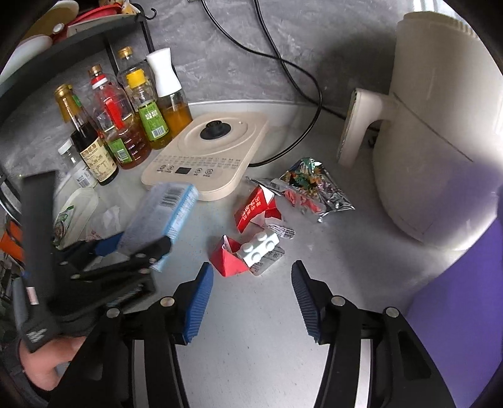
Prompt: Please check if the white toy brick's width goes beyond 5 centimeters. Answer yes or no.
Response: no

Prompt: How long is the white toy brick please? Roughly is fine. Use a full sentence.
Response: The length of the white toy brick is about 4 centimeters.

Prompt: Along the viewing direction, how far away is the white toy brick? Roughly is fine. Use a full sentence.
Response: The depth at the white toy brick is 19 centimeters.

